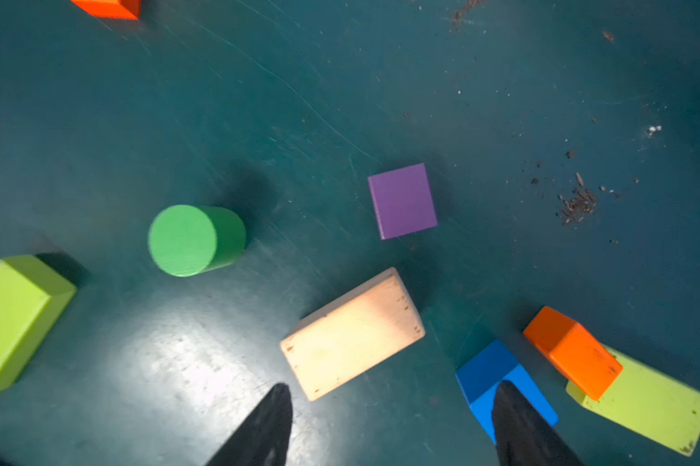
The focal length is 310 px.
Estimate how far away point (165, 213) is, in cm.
13.2
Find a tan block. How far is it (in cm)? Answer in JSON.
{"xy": [352, 332], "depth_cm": 13.5}
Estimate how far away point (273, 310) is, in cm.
16.4
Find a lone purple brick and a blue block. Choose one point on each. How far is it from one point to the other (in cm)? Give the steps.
Lone purple brick: pixel (402, 201), depth ≈ 15.0 cm
Blue block: pixel (489, 373), depth ≈ 14.9 cm
Difference in the image plane ≈ 8.8 cm
Depth difference = 15.0 - 14.9 = 0.1 cm
Straight-line distance = √(difference in the image plane² + depth difference²) = √(8.8² + 0.1²) = 8.8 cm
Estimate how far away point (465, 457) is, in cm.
16.5
